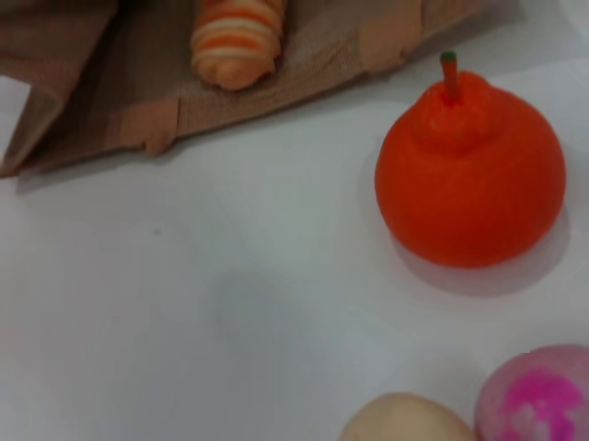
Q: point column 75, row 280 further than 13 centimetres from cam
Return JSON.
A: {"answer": true}
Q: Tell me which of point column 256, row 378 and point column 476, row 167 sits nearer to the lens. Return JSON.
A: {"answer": "point column 476, row 167"}
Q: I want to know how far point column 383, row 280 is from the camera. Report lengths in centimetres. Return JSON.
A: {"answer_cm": 27.3}
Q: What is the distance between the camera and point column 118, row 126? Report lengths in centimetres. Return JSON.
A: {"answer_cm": 35.5}
